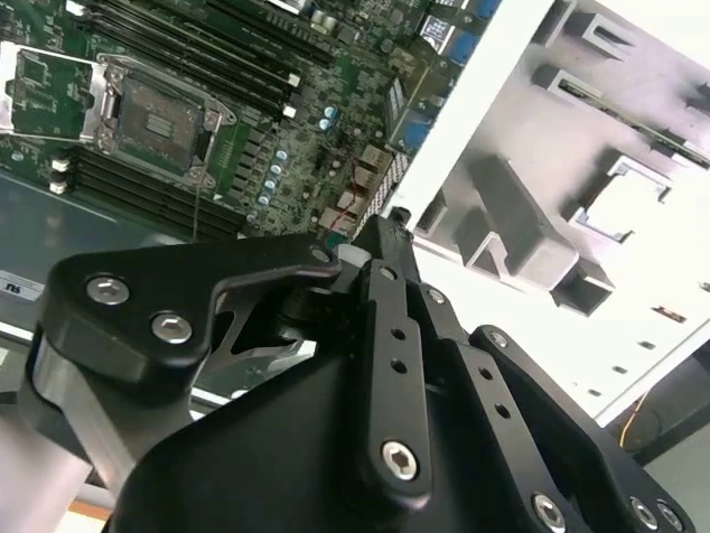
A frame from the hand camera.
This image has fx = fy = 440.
The surface at column 270, row 408 — depth? No need to be exact.
0.07 m

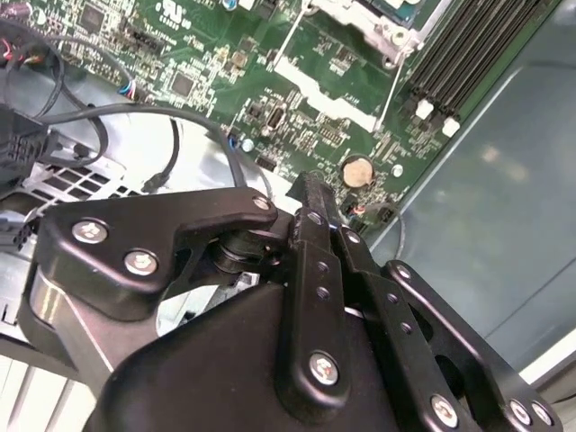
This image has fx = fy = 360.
The surface at column 127, row 308 — depth? No need to be exact.
0.07 m

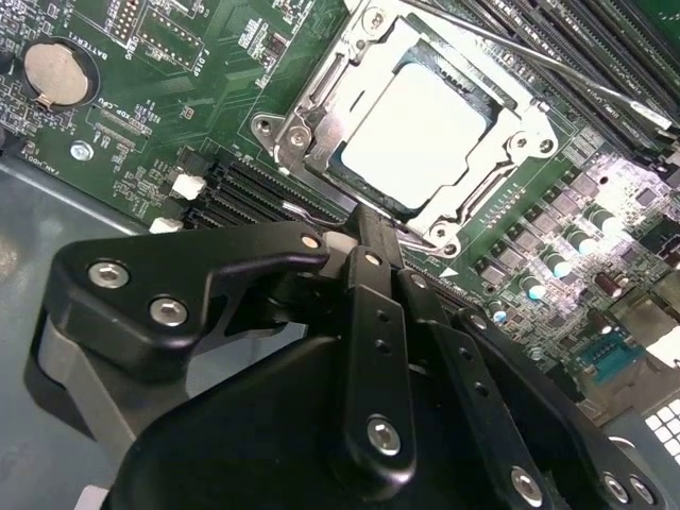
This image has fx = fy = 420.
The surface at column 35, row 288 — depth? No need to be exact.
0.19 m

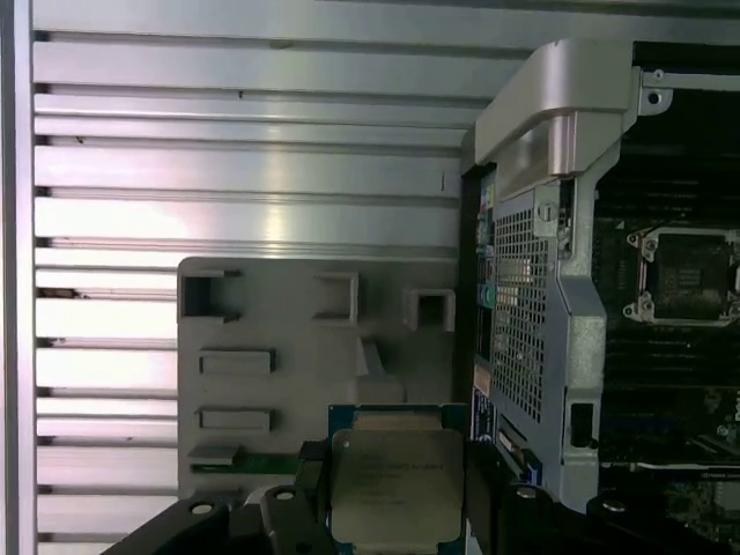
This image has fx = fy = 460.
The surface at column 637, row 288 — depth? No need to be exact.
0.35 m

